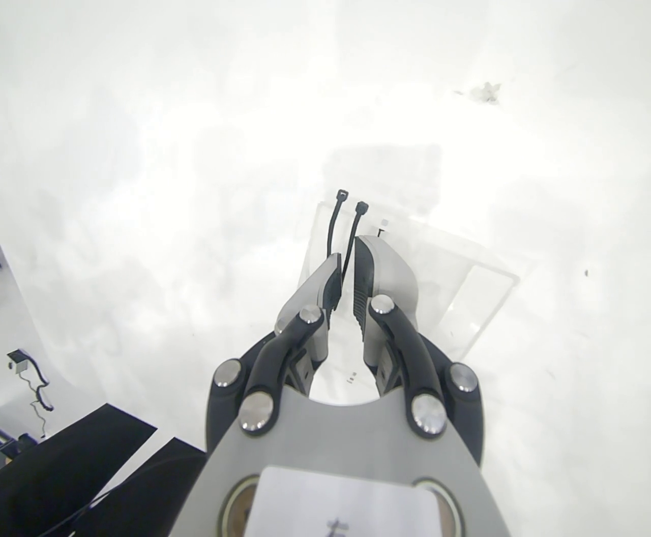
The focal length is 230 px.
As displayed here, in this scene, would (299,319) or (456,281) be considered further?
(456,281)

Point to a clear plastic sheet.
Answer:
[488,285]

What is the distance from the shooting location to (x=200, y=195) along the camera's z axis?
0.573ft

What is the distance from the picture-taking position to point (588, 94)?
9.9 cm

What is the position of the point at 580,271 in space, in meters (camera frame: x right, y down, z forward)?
(0.123, 0.011, 0.119)

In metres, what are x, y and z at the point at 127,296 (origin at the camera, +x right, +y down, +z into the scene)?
(-0.228, 0.048, 0.237)

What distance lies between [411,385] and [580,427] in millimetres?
169

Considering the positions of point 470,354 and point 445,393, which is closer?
point 445,393

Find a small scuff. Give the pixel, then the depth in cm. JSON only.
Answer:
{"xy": [485, 92], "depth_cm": 10.9}

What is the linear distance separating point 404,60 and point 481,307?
0.472 ft

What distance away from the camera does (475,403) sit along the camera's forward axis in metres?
0.062

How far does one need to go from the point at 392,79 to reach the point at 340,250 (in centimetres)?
10.0

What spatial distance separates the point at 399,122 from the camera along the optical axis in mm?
123

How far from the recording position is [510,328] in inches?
5.39

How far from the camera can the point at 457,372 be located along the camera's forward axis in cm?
6.8

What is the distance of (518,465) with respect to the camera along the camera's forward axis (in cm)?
16.2

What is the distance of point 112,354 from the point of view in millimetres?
282

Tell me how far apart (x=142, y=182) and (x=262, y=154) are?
0.387 ft

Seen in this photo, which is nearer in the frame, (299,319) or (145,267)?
(299,319)

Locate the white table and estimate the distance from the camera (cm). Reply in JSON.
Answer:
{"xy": [153, 152], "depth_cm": 17.6}
